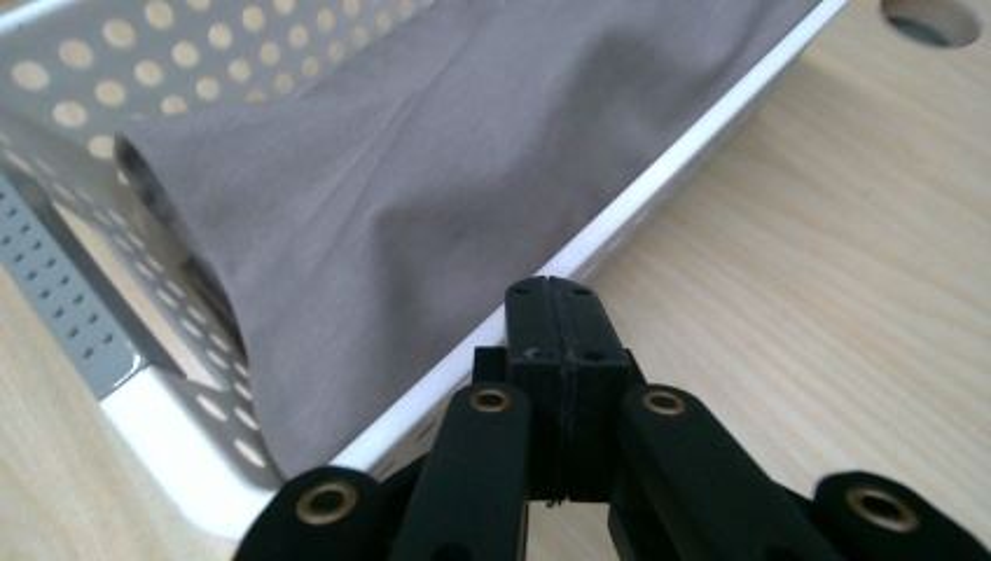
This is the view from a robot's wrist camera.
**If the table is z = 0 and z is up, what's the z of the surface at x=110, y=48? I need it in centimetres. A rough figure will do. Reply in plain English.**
The surface at x=110, y=48 is 4 cm above the table.

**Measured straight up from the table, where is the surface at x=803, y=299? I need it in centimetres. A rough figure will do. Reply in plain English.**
Measured up from the table, the surface at x=803, y=299 is at 0 cm.

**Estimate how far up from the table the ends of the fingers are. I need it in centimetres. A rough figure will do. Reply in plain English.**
The fingertips are 7 cm off the table.

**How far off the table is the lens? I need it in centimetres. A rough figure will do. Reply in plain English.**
The camera is 17 cm above the table.

